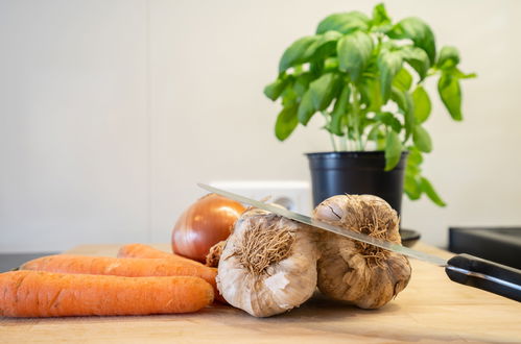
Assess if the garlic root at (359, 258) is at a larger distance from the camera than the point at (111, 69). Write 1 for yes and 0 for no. 0
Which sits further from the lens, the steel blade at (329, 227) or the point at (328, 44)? The point at (328, 44) is the farther one.
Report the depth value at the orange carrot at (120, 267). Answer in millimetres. About 471 millimetres from the camera.
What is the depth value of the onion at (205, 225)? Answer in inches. Its depth is about 20.7 inches.
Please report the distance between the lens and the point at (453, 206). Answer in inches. Roughly 30.7 inches.
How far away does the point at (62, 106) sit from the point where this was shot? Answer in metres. I'd estimate 0.737 metres.
